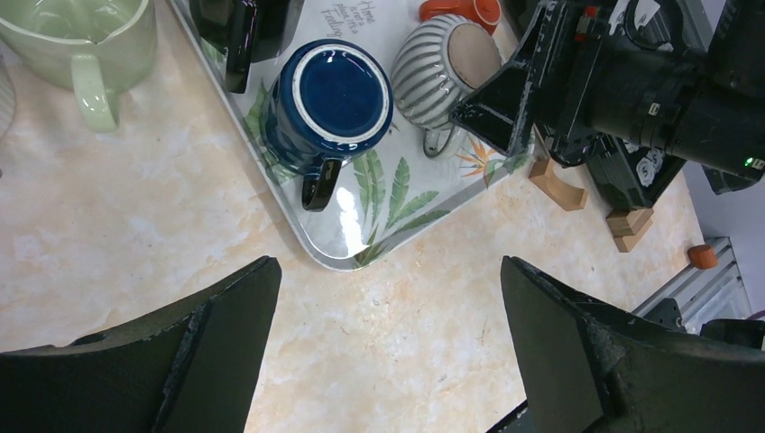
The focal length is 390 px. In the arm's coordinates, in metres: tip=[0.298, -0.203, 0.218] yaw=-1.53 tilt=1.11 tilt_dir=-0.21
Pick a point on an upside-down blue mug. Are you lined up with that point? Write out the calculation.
Upside-down blue mug: at (334, 90)
Where the gripper would land if it went straight down: (281, 277)
Gap right in the image ≈ 0.010 m
Gap up in the image ≈ 0.126 m
Image right, in the arm's axes = (cos(yaw), sin(yaw)) = (cos(-1.53), sin(-1.53)) = (0.041, -0.999)
Image up, in the arm's axes = (-sin(yaw), cos(yaw)) = (0.999, 0.041)
Move = gap right * image right + gap up * image up = 0.010 * (0.041, -0.999) + 0.126 * (0.999, 0.041) = (0.126, -0.005) m
Goal = tip + move = (0.298, -0.203) + (0.126, -0.005) = (0.424, -0.208) m
Distance to move = sqrt(0.126^2 + (-0.005)^2) = 0.126 m
Lined up (within 0.02 m)? 0.126 >= 0.02, so no
